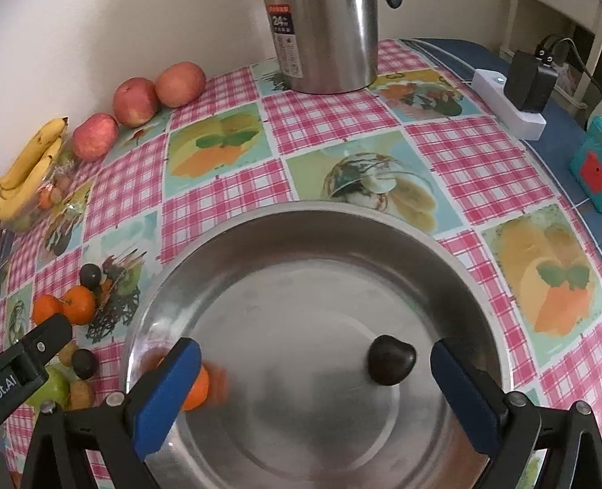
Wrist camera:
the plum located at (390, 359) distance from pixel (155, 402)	0.12 m.
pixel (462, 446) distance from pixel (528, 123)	0.31 m.
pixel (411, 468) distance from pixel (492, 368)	0.08 m.
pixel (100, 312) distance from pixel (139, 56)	0.37 m.
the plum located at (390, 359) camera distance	0.13 m.
